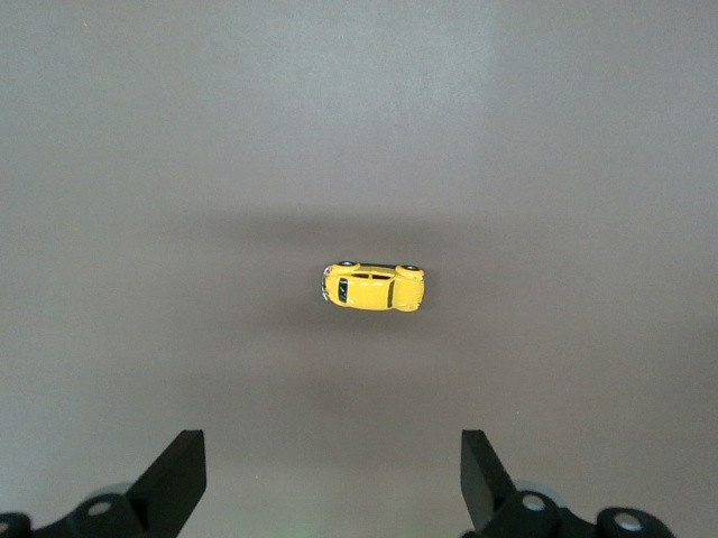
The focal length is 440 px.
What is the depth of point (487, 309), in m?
0.490
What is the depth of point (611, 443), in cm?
54.0
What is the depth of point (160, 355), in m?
0.509
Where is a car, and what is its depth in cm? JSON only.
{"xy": [365, 286], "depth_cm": 44.5}
